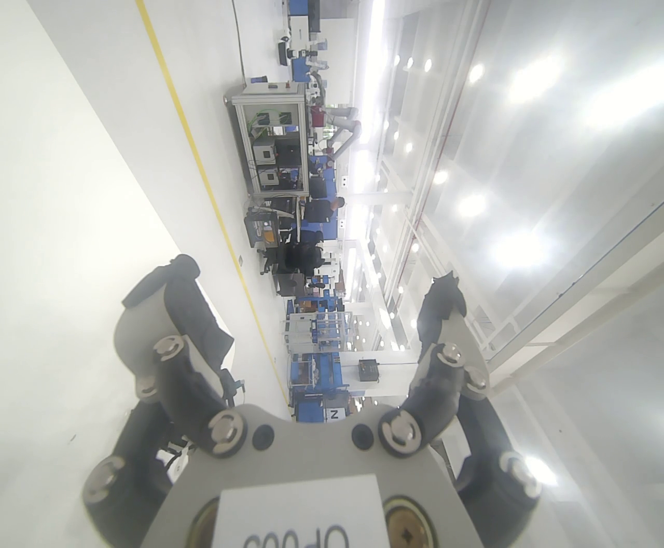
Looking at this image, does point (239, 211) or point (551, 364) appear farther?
point (551, 364)

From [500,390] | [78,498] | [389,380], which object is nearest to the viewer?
[78,498]

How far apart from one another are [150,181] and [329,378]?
222.66 inches

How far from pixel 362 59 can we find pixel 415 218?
3.566m

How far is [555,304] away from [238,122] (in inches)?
205.13

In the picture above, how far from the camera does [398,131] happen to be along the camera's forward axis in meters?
5.582

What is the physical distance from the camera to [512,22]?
3.159m

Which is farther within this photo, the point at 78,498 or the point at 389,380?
the point at 389,380

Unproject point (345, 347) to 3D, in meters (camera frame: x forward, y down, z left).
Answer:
(6.401, 2.097, -0.715)

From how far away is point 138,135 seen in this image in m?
1.353

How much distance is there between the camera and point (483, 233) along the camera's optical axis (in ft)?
13.807

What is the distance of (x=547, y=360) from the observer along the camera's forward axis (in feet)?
13.555

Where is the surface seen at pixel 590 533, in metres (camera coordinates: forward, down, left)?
(3.158, 3.578, -3.714)

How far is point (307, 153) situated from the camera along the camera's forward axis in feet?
10.169

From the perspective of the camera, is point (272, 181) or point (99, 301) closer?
point (99, 301)

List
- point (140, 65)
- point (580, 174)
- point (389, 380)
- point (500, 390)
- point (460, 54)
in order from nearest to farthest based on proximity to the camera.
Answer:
point (140, 65), point (580, 174), point (460, 54), point (500, 390), point (389, 380)

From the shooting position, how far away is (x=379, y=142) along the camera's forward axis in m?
5.834

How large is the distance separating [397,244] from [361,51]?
4.346m

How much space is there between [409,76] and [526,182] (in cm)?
357.1

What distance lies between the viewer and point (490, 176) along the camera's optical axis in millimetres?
3847

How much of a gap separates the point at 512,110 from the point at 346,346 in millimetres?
5740

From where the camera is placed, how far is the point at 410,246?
20.302 feet

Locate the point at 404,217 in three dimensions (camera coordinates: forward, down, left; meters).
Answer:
(6.067, -1.433, -2.244)
